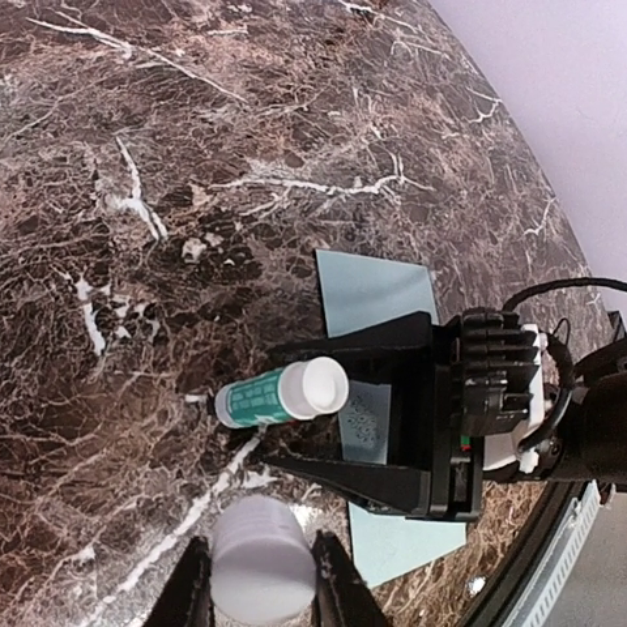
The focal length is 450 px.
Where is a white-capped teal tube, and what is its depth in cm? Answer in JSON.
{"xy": [305, 391], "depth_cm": 16.4}
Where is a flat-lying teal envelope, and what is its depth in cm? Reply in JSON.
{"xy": [365, 290], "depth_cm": 29.9}
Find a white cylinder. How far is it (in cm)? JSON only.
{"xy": [263, 580], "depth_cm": 7.9}
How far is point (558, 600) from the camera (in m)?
0.330
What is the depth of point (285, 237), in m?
0.281
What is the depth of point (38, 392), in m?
0.189
